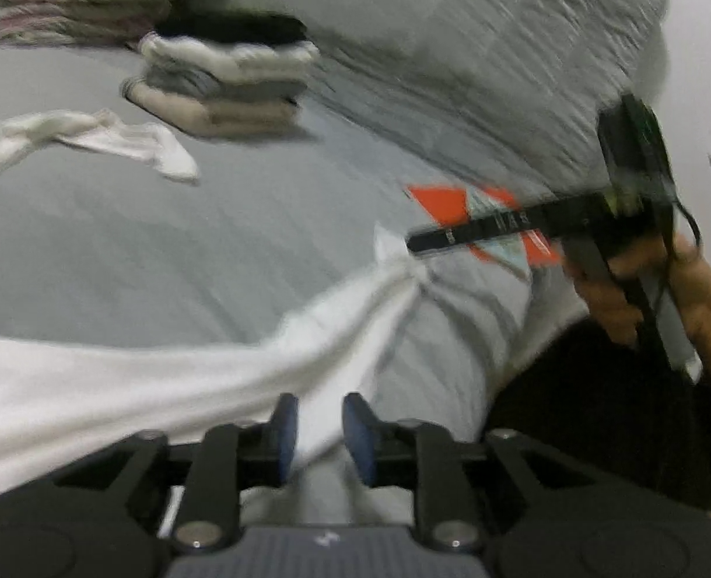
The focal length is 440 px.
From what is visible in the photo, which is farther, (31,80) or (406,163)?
(406,163)

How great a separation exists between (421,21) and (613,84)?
0.38 meters

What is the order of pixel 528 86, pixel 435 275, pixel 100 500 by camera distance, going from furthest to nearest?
pixel 528 86
pixel 435 275
pixel 100 500

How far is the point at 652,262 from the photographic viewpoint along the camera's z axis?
0.24 metres

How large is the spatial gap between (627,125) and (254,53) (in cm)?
42.0

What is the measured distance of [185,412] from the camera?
0.17 m

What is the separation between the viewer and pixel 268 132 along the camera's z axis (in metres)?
0.59

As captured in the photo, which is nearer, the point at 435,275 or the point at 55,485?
the point at 55,485

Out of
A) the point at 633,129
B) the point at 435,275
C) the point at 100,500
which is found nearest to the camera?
the point at 100,500

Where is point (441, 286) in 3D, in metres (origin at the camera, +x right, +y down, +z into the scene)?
(0.076, -0.002, 0.378)

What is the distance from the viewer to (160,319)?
0.704ft

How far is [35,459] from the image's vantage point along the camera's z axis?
11.9 centimetres

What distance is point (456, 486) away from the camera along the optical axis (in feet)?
0.25

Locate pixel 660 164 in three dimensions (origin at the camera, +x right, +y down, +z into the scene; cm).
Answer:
(18.3, -7.5, 20.3)

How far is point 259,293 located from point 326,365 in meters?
0.07

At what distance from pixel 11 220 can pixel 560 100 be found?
0.80 m

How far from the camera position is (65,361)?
15.4 centimetres

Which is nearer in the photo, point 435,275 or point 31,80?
point 435,275

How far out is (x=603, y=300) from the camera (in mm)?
274

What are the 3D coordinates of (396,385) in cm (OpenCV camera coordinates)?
(2.4, 5.7, 25.0)

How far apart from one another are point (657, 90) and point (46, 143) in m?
1.04

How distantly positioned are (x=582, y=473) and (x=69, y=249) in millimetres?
277

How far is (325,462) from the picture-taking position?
187 mm
